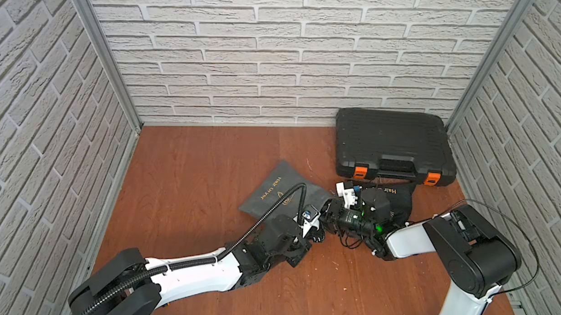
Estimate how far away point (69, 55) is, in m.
0.860
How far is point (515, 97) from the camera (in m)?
0.935
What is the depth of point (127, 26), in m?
0.967
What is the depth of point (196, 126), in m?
1.248
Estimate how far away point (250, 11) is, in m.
0.933
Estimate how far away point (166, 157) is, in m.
1.134
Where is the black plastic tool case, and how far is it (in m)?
(421, 144), 1.071 m
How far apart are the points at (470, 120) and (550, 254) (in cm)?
51.1
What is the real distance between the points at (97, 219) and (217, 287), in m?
0.633
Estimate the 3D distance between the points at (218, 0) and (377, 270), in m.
0.860
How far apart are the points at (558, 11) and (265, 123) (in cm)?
89.3
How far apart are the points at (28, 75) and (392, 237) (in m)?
0.863
